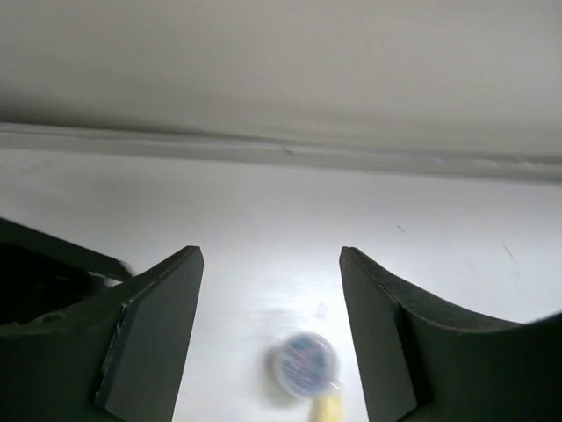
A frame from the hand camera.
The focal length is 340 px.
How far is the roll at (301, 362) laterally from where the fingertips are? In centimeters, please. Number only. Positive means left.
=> -2.4
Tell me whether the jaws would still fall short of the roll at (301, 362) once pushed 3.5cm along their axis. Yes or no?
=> No.
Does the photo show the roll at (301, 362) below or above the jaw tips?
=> Below.
